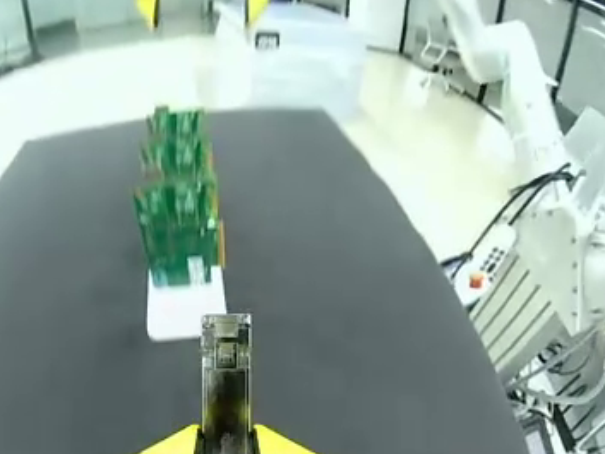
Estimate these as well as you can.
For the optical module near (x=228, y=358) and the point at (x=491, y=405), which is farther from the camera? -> The point at (x=491, y=405)
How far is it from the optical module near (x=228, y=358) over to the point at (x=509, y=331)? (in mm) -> About 778 millimetres
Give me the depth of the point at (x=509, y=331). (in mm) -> About 683 millimetres
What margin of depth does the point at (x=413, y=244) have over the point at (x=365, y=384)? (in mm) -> About 172 millimetres
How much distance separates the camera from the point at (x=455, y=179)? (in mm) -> About 2464 millimetres
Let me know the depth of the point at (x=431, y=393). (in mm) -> About 312 millimetres
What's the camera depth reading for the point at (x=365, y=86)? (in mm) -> About 3833 millimetres
